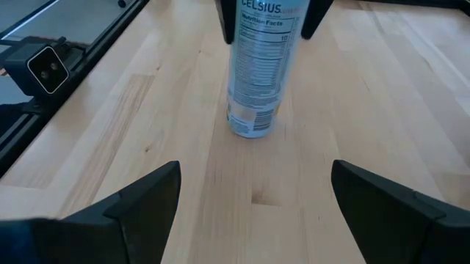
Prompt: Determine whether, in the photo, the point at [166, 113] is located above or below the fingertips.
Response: Above

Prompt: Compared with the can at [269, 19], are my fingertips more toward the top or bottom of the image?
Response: Bottom

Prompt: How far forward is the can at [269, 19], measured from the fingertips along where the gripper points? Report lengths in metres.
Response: Around 0.088 m

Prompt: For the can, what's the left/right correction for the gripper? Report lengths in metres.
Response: Right by 0.014 m

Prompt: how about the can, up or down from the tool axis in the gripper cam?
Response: Up

